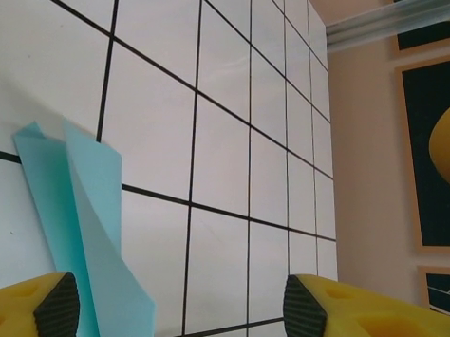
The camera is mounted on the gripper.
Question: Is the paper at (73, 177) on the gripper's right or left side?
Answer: left

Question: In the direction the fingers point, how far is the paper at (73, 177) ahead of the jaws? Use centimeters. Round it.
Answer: 12 cm

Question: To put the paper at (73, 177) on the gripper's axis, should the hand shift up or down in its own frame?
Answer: down

